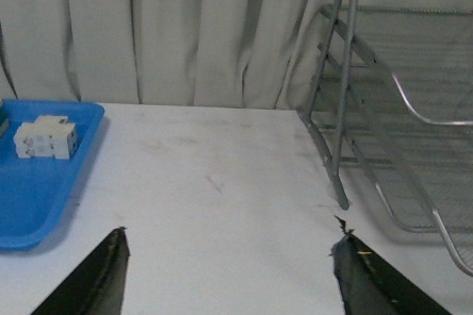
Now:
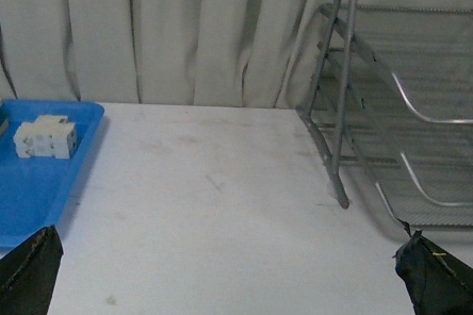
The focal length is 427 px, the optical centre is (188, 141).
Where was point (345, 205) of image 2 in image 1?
[345, 207]
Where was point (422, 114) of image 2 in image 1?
[422, 115]
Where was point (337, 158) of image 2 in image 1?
[337, 159]
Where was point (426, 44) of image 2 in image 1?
[427, 45]
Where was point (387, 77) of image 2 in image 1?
[387, 78]
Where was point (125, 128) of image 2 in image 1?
[125, 128]
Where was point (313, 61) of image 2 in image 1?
[314, 62]
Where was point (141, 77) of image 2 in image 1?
[141, 77]
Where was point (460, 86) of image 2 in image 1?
[461, 88]
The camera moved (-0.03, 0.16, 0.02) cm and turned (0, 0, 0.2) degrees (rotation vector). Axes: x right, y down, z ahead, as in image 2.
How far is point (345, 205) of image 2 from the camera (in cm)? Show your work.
In image 1: (345, 207)
Lens distortion: small
With the camera's turn undone = (345, 207) rotated by (0, 0, -0.2) degrees = (345, 206)
Parallax in y = 206 − 205 = 1 px, too small to triangulate
Estimated depth ≈ 52.7 cm
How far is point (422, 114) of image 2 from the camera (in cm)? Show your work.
In image 1: (422, 115)
Lens distortion: small
With the camera's turn undone = (422, 115) rotated by (0, 0, -0.2) degrees = (422, 114)
Parallax in x = 422 − 422 = 0 px, too small to triangulate
Estimated depth ≈ 38.5 cm
